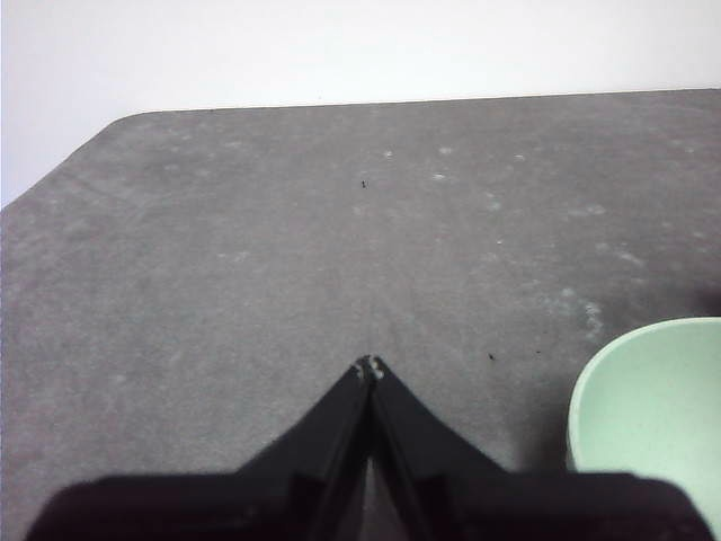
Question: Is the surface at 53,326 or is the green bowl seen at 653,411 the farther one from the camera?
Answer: surface at 53,326

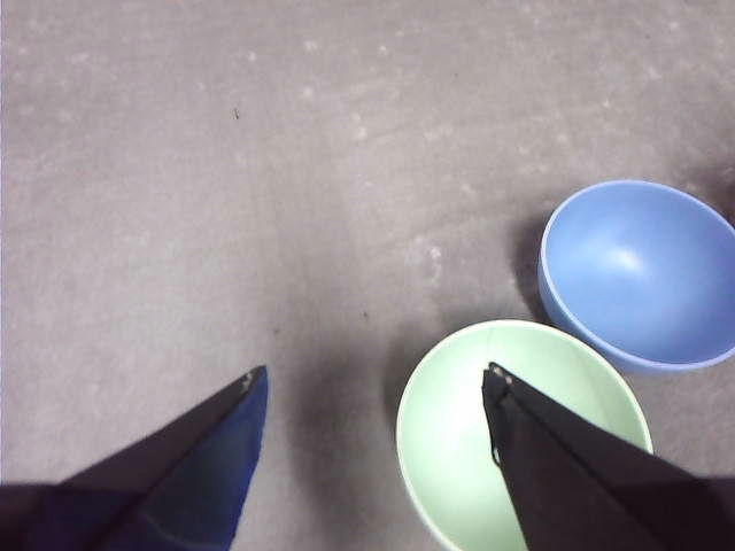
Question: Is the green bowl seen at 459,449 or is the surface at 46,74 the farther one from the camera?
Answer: surface at 46,74

